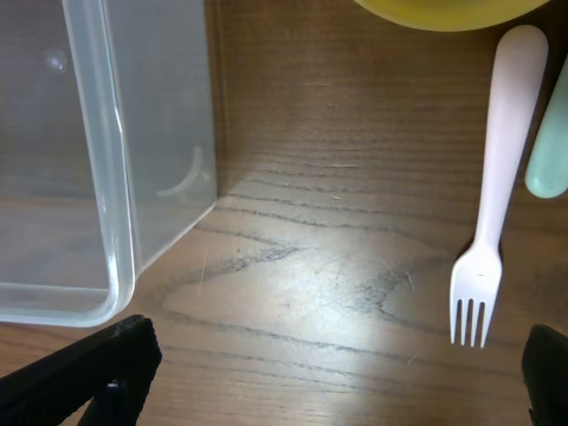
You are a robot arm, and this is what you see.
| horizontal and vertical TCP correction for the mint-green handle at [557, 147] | Right by 10.2 centimetres, up by 2.5 centimetres. |
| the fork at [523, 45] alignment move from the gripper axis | Right by 8.1 centimetres, up by 6.8 centimetres. |
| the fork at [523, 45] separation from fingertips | 15.2 centimetres. |
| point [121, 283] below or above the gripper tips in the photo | Above. |
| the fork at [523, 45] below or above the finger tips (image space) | Above. |
